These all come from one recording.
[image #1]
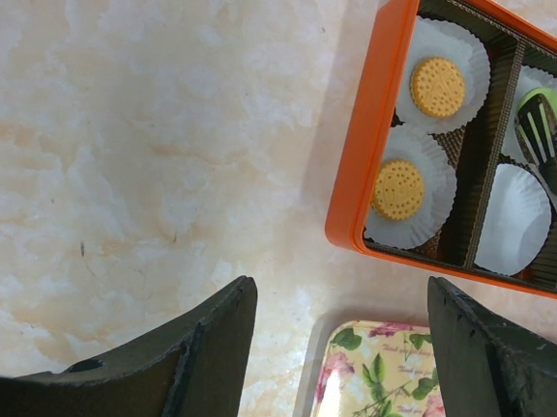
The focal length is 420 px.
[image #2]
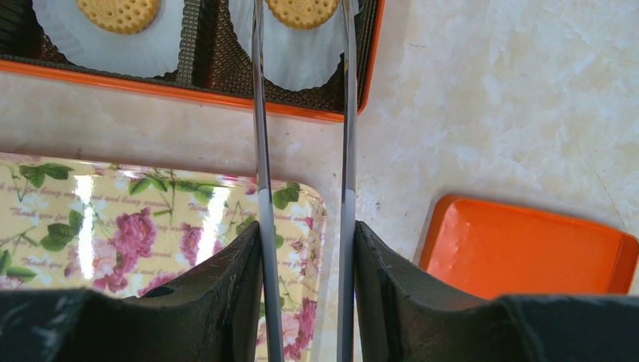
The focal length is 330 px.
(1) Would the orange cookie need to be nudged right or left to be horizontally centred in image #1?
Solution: left
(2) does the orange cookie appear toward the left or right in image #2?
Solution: left
